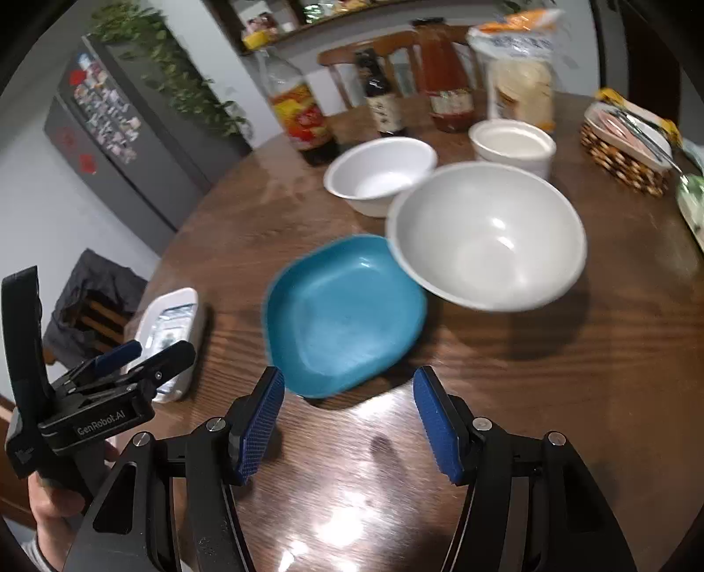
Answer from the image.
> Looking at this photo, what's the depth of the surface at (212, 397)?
23.8 centimetres
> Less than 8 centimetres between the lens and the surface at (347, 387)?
no
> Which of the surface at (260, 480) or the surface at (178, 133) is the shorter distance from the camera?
the surface at (260, 480)
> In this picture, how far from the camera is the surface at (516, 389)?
15.1 centimetres
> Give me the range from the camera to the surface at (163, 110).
75.6 centimetres
